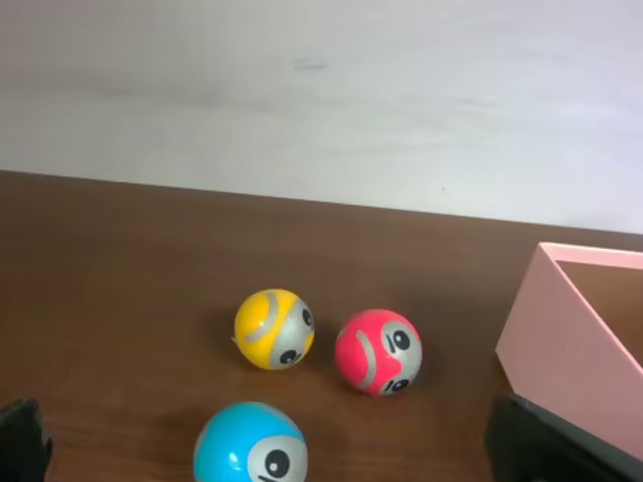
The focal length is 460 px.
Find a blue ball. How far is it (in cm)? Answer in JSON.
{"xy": [249, 448], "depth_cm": 22.1}
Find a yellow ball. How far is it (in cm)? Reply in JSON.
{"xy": [275, 320], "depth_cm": 32.1}
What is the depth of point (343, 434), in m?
0.302
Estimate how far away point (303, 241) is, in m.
0.536
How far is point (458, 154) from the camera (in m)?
0.592
